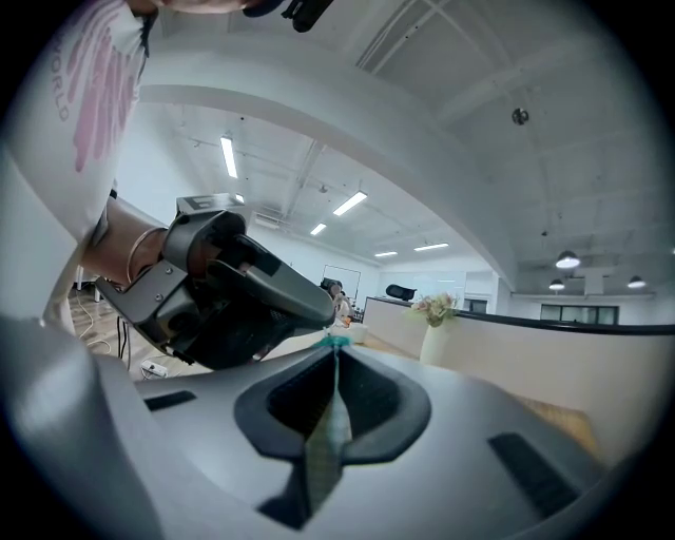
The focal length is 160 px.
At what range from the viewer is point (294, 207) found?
4.978 m

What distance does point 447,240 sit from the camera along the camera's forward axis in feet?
13.411

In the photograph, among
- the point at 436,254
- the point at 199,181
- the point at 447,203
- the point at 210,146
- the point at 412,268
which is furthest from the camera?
the point at 412,268

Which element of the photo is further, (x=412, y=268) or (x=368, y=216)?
(x=412, y=268)

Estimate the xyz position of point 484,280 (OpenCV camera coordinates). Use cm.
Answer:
(411.8, 36.2, 349.0)

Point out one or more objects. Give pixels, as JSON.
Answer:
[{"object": "zipper pouch", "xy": [325, 436]}]

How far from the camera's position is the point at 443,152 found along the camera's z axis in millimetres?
1591

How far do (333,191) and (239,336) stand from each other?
4.182m

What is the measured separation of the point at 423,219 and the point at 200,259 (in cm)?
463.4

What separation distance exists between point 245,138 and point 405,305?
3.775m

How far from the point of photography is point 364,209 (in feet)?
13.668

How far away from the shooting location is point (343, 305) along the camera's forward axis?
2070 mm

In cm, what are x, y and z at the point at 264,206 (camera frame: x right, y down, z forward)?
(-256.3, -213.3, 505.6)

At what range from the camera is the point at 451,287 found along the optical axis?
417.1 centimetres

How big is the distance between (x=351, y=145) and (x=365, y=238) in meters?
4.709

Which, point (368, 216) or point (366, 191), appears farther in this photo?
point (368, 216)

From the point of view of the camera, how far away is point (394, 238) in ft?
17.211

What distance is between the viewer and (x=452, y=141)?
1.723 m
